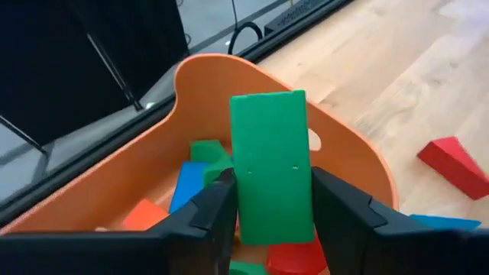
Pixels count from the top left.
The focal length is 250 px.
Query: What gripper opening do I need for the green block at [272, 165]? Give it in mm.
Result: approximately 31 millimeters
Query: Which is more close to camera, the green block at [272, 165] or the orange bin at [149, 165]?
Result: the green block
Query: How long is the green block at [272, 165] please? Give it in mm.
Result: approximately 59 millimeters
